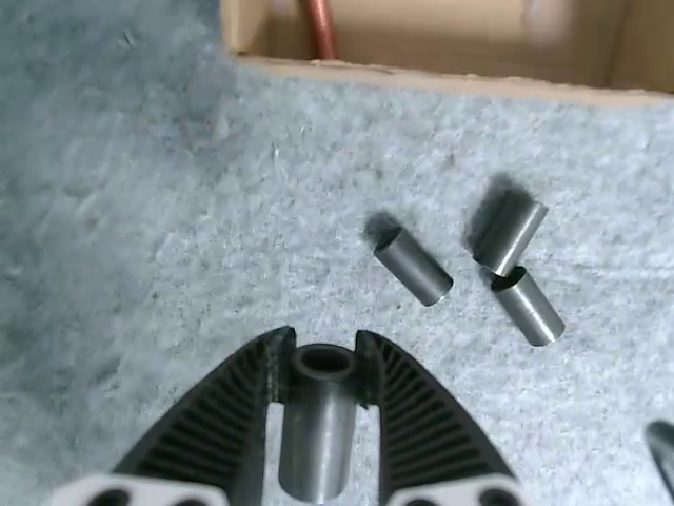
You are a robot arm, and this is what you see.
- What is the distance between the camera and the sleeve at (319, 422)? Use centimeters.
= 11.4
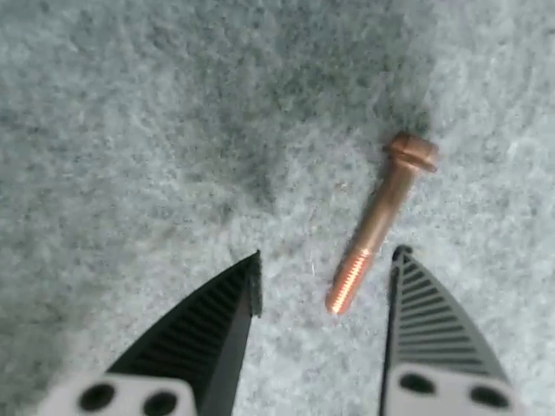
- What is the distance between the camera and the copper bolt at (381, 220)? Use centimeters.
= 14.7
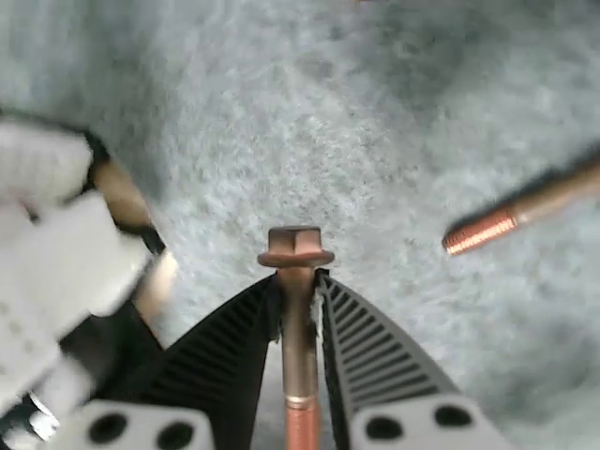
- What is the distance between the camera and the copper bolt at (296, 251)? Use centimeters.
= 11.2
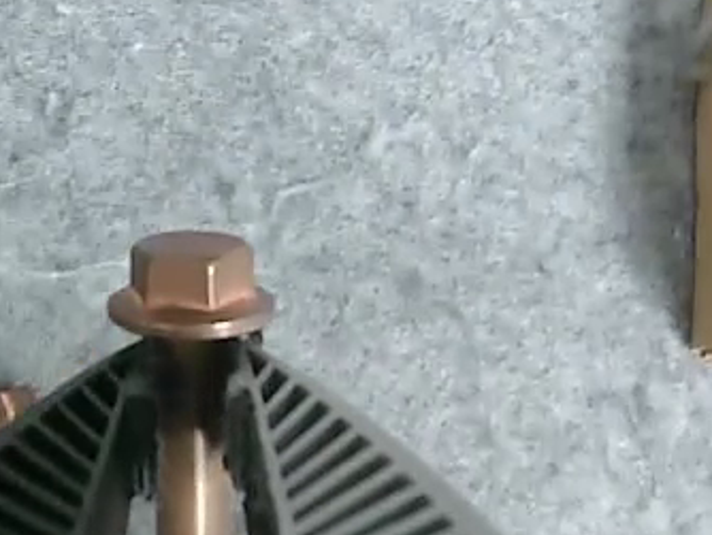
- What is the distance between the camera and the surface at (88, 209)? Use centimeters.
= 21.4
